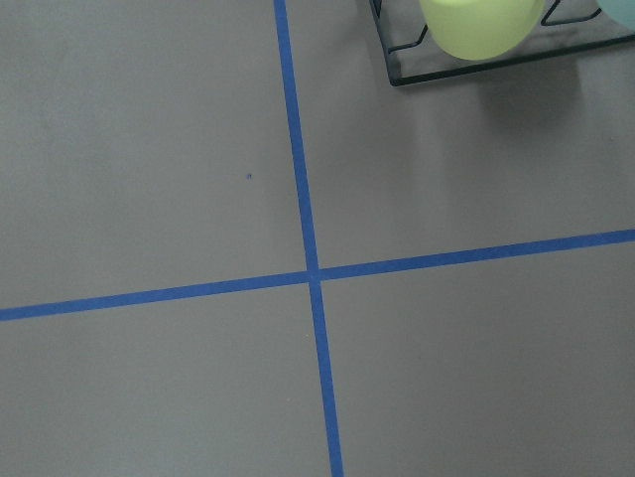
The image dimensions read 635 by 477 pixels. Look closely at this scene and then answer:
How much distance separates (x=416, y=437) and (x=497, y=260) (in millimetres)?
162

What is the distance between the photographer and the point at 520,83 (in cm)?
38.7

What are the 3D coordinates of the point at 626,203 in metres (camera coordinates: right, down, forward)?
(0.256, -0.031, 0.380)

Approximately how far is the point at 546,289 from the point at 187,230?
306 millimetres

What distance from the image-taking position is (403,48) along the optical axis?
38.8 cm

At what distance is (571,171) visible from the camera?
0.383 m

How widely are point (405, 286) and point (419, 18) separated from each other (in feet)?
0.743

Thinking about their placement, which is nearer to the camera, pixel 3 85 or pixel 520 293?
pixel 520 293

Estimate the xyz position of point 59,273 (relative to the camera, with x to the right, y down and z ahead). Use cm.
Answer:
(-22.6, 2.9, 40.2)

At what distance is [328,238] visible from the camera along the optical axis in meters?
0.391

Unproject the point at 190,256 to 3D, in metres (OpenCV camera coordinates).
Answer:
(-0.109, 0.014, 0.397)

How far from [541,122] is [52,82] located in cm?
42.5

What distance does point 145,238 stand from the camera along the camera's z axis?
39.9 centimetres

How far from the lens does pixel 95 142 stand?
40.4cm

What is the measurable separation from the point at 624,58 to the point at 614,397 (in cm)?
28.2

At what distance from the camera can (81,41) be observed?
1.334ft

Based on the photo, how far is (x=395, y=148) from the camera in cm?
39.1

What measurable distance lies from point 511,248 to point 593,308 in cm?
8.3

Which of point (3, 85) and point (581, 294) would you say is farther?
point (3, 85)

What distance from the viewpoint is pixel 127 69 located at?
0.404 m
